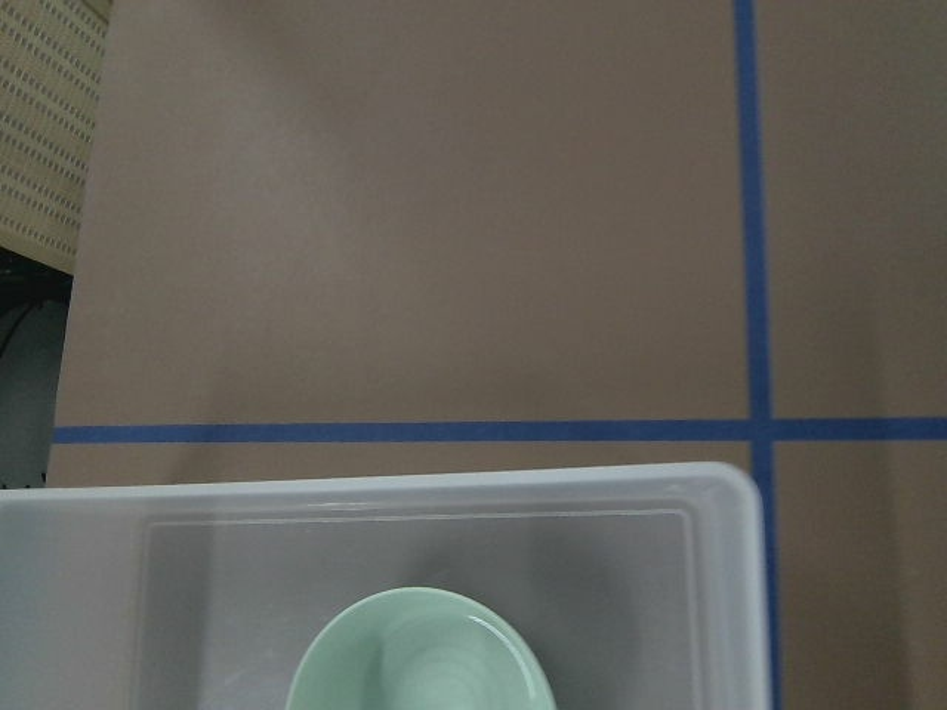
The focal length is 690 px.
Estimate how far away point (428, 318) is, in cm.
36.4
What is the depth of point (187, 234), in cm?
41.1
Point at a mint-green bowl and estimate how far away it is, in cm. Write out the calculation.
Pixel: (412, 647)
Opposite edges: (309, 648), (528, 648)
Size in pixels = 528 − 309 = 219 px
True size ≈ 9.7 cm
Distance = focal length × true size / size in pixels = 690 × 9.7 / 219 = 30.6 cm
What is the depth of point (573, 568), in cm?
32.2
